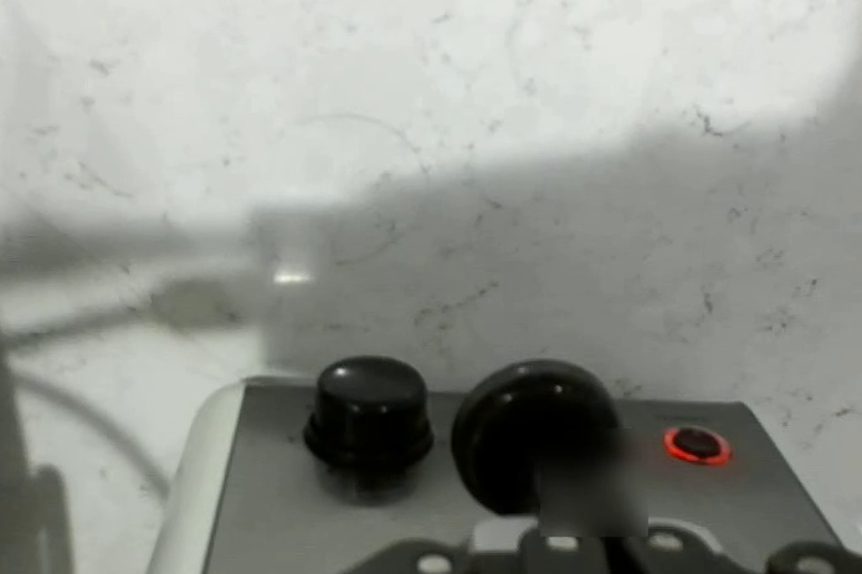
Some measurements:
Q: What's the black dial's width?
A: 27 mm
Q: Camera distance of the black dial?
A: 196 mm
